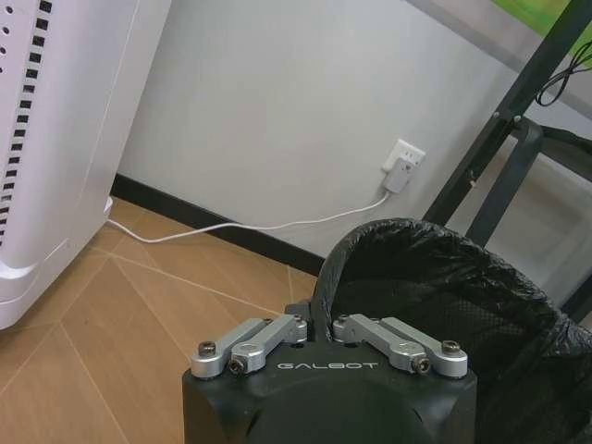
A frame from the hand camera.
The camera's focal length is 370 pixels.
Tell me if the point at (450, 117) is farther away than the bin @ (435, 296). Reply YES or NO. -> YES
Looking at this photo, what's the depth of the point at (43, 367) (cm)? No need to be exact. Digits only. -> 47
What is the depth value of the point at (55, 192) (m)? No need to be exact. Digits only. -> 0.40
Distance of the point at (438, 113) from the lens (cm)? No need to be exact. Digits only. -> 89
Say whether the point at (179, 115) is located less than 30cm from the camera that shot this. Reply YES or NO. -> NO
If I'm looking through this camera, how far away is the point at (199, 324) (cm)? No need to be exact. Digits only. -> 67
